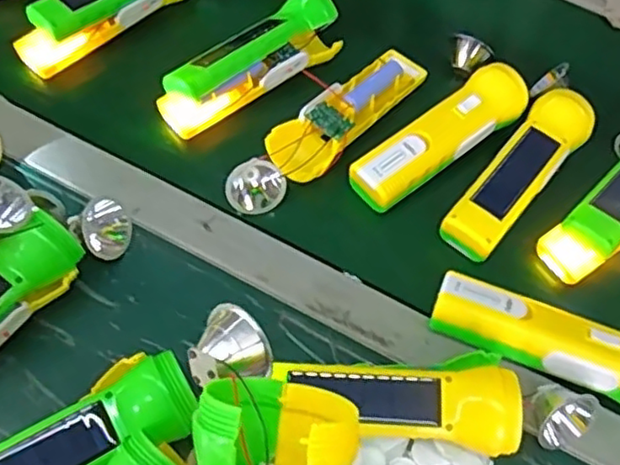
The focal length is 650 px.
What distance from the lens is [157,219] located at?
1.616 feet

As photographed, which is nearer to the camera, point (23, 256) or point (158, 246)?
point (23, 256)

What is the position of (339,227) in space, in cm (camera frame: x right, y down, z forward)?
(2.3, -0.4, 51.9)

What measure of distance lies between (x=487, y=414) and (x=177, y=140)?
1.061 feet

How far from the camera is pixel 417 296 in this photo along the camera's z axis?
1.684 feet

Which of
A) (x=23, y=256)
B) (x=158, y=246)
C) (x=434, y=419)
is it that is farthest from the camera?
(x=158, y=246)

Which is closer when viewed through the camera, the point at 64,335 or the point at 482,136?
the point at 64,335

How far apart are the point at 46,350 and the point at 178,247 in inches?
4.32

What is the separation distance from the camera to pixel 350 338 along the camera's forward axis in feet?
1.48

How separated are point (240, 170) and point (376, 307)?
0.14 meters

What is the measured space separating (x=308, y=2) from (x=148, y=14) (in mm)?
142

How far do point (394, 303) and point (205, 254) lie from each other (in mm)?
142

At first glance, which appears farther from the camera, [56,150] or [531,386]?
[56,150]

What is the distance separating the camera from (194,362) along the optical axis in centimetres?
30.5

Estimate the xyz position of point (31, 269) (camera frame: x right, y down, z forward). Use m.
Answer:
(-0.175, 0.023, 0.425)

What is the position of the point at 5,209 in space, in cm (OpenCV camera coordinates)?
(-18.9, -1.4, 41.8)

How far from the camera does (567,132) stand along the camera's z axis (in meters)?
0.51

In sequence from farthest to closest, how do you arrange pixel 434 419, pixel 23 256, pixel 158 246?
pixel 158 246
pixel 23 256
pixel 434 419

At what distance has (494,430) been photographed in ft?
1.25

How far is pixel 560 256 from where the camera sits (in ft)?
1.61

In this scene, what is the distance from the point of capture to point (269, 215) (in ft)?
1.69

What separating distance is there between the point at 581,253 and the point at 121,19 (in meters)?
0.43

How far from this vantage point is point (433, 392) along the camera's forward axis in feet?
1.28
